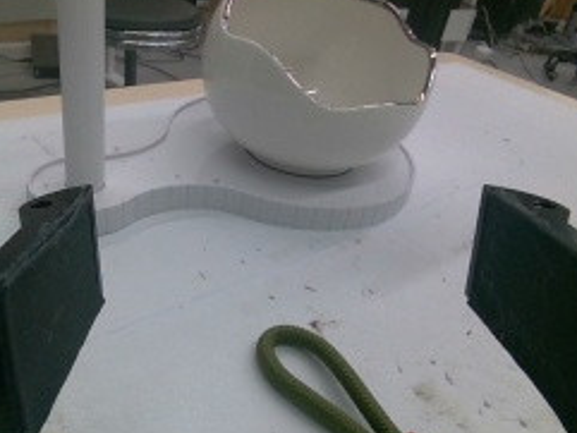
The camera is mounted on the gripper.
**Question:** Find the difference in distance from the camera, the spot at (530, 135) versus the spot at (448, 163). A rough figure will do.
**Answer:** 9 centimeters.

**Question:** So how far away from us is the spot at (515, 8) in this picture? A rough figure will do.
**Answer:** 375 centimeters.

**Question:** Range to the spot at (343, 278)? A rough figure will do.
**Answer:** 27 centimeters.

**Question:** For this image, determine the depth of the spot at (571, 278). A rough figure will do.
**Answer:** 8 centimeters.

